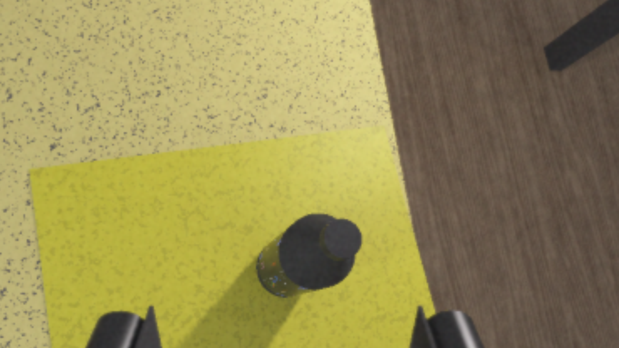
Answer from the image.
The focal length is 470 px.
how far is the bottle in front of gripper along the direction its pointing 21.3 centimeters
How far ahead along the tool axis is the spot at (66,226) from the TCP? 31.4 centimeters
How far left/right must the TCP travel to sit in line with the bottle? right: 1.5 centimeters
